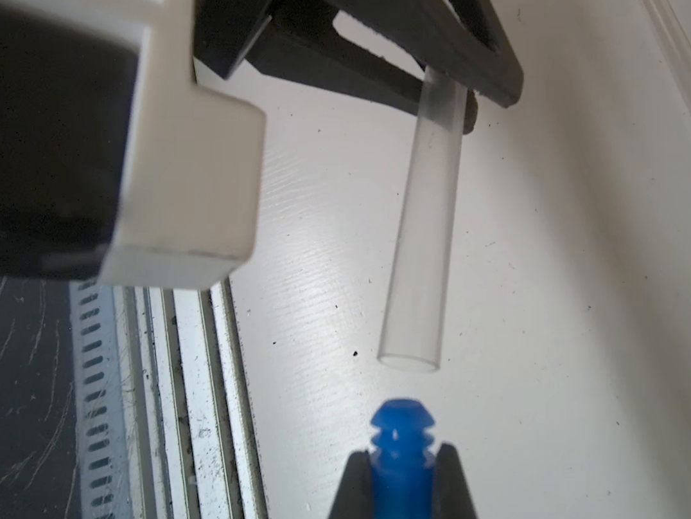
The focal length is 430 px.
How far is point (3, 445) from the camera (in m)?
0.32
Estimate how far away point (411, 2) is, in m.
0.11
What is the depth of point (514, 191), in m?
0.28
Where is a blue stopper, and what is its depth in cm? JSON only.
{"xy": [402, 462], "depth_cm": 8.9}
